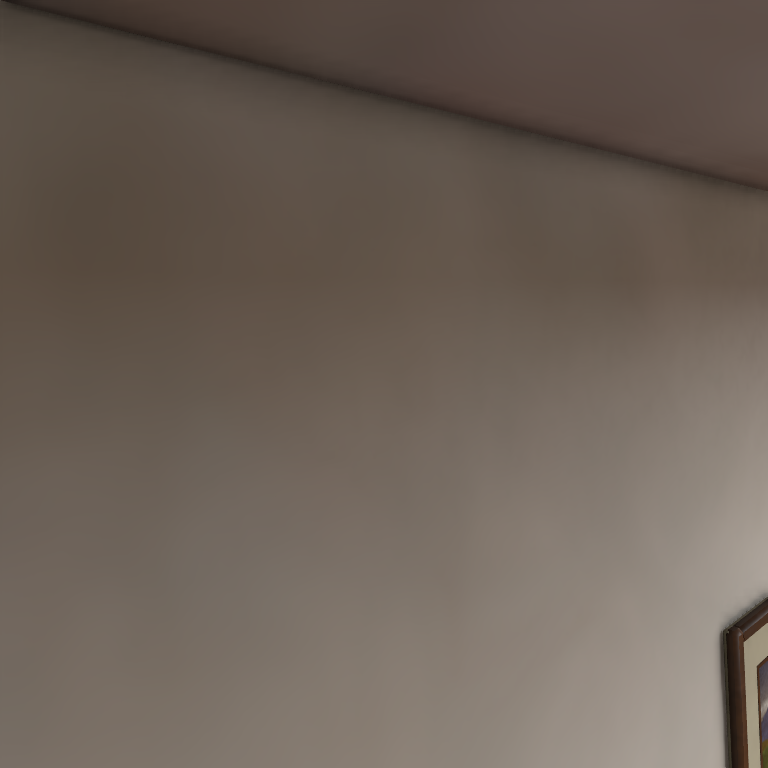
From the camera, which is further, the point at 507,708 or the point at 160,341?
the point at 507,708

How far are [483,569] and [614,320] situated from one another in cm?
35.7

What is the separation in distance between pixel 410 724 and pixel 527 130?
2.003 ft

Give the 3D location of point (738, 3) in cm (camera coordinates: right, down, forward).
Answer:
(25.1, -27.0, 40.4)

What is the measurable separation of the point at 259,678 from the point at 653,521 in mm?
573

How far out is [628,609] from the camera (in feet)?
2.42

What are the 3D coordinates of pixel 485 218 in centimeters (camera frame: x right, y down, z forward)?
(10.4, -16.9, 58.2)

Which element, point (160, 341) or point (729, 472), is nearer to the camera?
point (160, 341)

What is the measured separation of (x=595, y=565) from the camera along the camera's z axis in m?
0.70

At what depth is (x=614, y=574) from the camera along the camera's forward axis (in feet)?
2.36

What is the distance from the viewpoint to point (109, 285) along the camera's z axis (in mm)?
375

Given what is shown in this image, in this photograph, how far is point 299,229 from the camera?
1.501 ft

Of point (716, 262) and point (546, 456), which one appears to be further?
point (716, 262)

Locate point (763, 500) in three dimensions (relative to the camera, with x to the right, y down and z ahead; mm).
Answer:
(657, 202, 986)

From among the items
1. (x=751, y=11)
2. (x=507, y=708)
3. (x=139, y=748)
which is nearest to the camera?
(x=139, y=748)

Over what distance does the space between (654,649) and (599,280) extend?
0.51 meters

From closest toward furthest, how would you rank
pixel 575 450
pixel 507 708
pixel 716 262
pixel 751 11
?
pixel 751 11 → pixel 507 708 → pixel 575 450 → pixel 716 262

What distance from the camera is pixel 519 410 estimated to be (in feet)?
2.01

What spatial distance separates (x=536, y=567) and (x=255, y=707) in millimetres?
333

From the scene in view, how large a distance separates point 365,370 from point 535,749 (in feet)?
1.56

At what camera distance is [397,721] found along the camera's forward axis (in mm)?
517

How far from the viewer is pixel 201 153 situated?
0.41 m

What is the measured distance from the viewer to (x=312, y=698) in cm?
46.5
